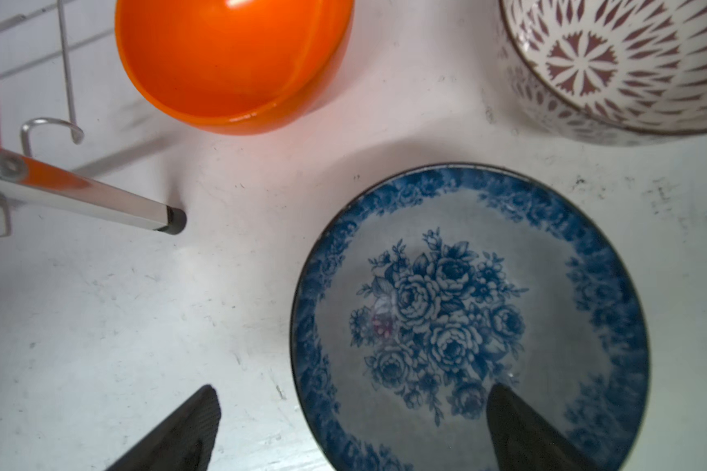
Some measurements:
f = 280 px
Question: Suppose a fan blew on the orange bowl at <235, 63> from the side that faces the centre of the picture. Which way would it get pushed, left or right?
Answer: left

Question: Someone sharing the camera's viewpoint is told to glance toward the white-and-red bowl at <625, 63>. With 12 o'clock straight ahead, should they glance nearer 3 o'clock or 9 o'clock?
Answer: 3 o'clock

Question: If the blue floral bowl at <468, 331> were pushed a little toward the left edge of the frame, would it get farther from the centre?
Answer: no

